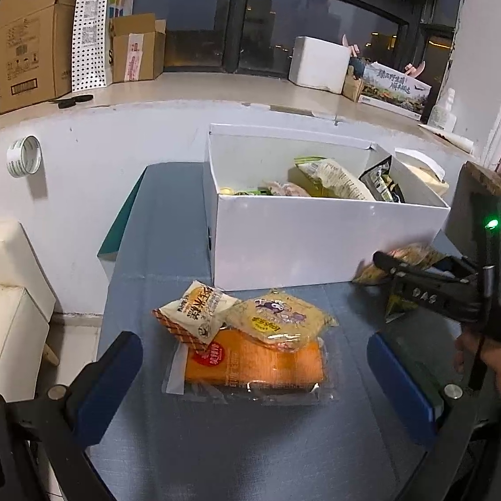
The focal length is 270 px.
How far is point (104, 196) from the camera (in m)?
0.52
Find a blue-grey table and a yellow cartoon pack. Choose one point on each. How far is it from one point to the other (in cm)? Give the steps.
Blue-grey table: pixel (218, 458), depth: about 16.6 cm
Yellow cartoon pack: pixel (277, 316), depth: about 23.9 cm
Gap across the image: about 11.3 cm
Depth gap = 23.9 - 16.6 = 7.3 cm
Distance = sqrt(gap across the image^2 + depth gap^2) = sqrt(11.3^2 + 7.3^2) = 13.5 cm
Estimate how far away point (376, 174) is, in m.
0.35
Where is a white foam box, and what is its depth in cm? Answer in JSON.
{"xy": [319, 62], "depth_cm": 69.9}
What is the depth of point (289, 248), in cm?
26.3
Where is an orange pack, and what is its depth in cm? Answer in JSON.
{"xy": [258, 365], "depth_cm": 22.1}
